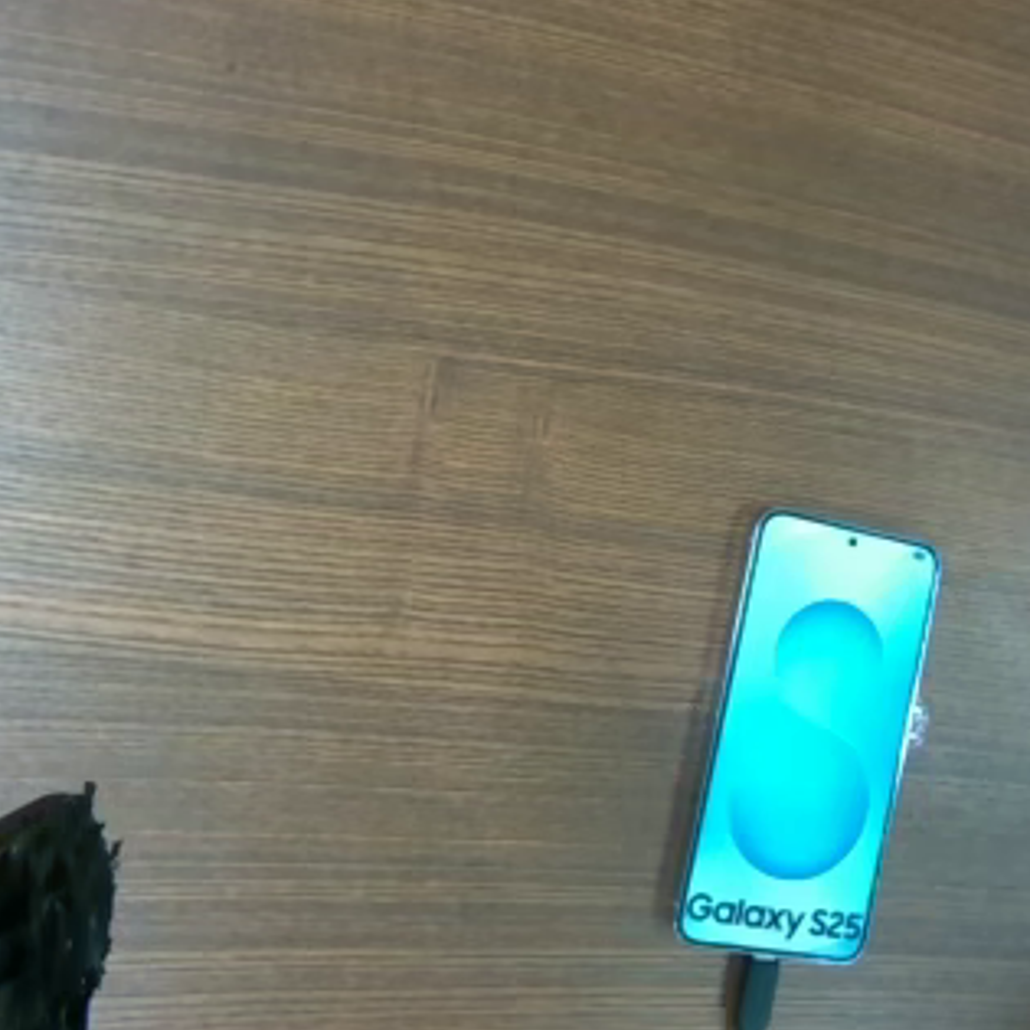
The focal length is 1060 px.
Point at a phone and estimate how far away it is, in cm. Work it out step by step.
Pixel: (841, 580)
Opposite edges: (766, 954), (852, 528)
Size in pixels = √((852 - 766)² + (954 - 528)²) = 435 px
Physical size ≈ 14.5 cm
Depth = focal length · physical size / size in pixels = 1060 · 14.5 / 435 = 35.3 cm
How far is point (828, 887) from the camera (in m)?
0.36
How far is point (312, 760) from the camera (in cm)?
32.0
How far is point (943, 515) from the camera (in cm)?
38.4
